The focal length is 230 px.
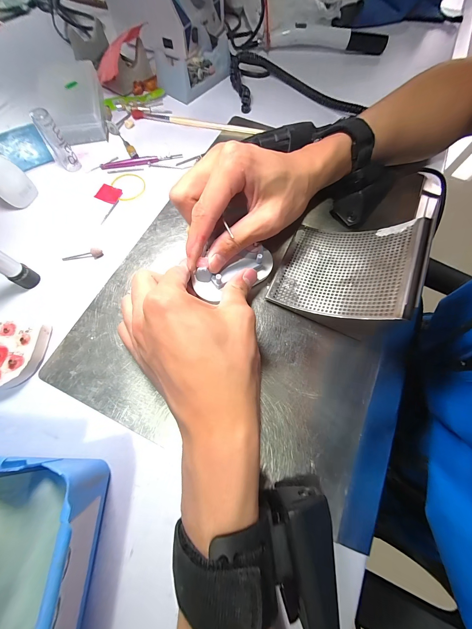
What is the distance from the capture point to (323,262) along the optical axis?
226 millimetres

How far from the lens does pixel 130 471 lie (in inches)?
6.90

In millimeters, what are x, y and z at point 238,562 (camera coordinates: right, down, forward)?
(1, 111, 104)

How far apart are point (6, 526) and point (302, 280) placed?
0.26 metres

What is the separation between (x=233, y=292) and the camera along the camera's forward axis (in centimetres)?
19.2

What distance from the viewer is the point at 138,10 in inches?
13.32

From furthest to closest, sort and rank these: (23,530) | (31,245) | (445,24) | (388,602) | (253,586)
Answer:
(445,24) > (388,602) > (31,245) > (23,530) > (253,586)

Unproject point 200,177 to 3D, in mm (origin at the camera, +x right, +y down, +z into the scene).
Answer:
(-27, -105, 179)

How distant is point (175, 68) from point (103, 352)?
38.6 centimetres

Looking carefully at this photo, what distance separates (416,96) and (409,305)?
0.741 feet

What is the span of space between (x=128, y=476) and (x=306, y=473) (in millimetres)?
134

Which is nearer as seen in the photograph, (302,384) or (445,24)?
(302,384)

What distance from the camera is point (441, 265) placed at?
467 millimetres

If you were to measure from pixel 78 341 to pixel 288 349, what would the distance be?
0.618ft

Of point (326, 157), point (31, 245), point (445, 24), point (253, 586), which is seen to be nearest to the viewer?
point (253, 586)

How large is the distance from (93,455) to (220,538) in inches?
4.78

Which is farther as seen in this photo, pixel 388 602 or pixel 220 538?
pixel 388 602

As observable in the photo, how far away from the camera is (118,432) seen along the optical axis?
185mm

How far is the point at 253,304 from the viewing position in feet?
0.73

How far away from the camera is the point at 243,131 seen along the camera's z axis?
311mm

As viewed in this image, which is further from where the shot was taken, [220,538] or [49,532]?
[49,532]

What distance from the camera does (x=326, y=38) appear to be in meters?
0.38

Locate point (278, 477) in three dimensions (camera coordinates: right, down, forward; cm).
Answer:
(3.1, 12.1, 17.3)
